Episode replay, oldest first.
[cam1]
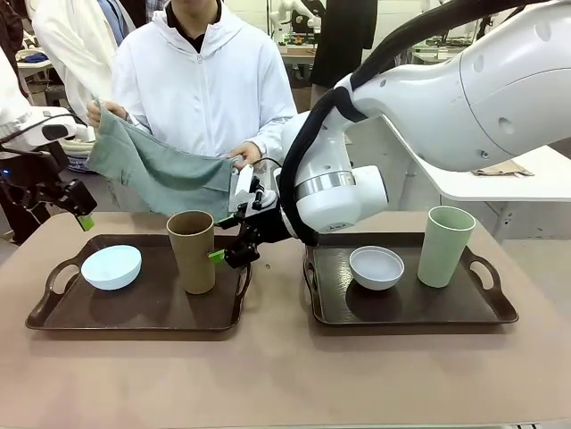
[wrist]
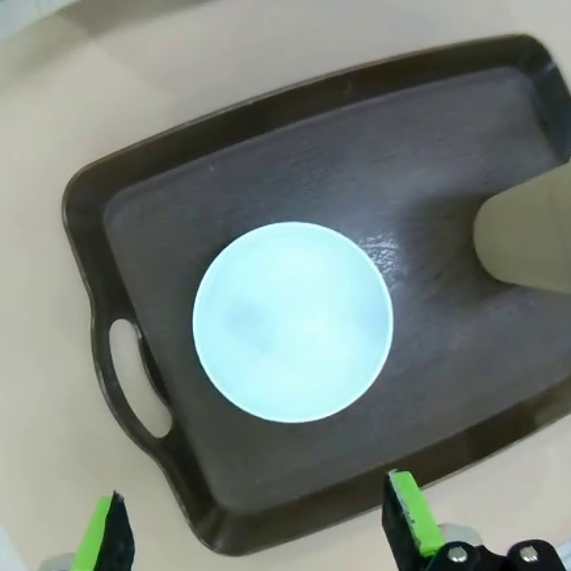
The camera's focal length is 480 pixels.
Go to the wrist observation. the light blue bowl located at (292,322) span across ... 12.9 cm.
